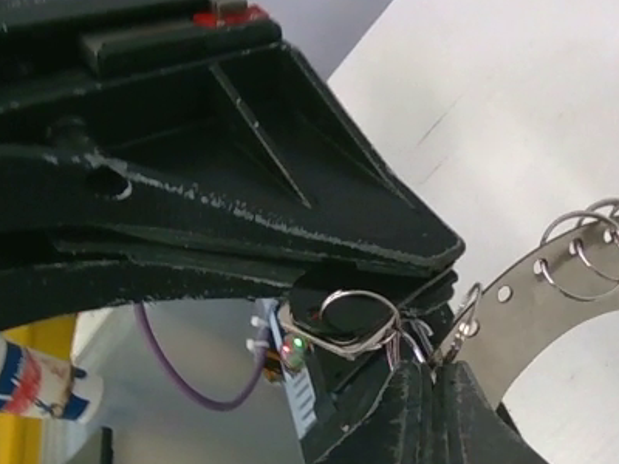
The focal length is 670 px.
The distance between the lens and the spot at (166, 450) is 688 millimetres.
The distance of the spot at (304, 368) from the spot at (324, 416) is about 59 millimetres.
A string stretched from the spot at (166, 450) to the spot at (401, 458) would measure 651 millimetres.
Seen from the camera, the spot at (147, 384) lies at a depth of 783 millimetres.
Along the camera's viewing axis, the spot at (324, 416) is 503 millimetres out.
